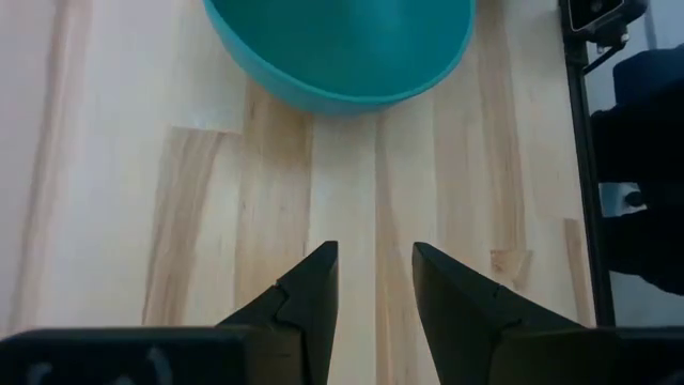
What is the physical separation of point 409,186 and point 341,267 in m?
0.07

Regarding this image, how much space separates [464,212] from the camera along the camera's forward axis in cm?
24.8

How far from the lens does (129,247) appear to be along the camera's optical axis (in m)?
0.18

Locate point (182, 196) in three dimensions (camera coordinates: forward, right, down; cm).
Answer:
(19.4, -9.2, 0.0)

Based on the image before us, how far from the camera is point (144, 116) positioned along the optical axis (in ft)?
0.64

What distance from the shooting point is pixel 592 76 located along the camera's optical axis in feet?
1.02

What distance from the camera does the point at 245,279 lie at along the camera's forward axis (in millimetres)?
197

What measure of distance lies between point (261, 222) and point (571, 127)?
0.27 meters

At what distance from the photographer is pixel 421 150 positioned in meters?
0.25

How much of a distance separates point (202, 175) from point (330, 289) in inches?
5.66

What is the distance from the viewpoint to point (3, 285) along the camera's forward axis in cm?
16.4

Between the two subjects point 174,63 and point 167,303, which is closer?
point 167,303

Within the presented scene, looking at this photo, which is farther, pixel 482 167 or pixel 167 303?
pixel 482 167

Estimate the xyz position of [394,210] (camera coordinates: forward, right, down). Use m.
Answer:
(0.232, 0.033, 0.010)

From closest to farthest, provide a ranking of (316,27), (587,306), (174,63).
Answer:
(174,63) → (316,27) → (587,306)

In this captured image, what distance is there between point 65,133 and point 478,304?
215 mm

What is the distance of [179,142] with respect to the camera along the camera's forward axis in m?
0.20

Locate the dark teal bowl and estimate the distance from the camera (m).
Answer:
(342, 48), 0.236 m
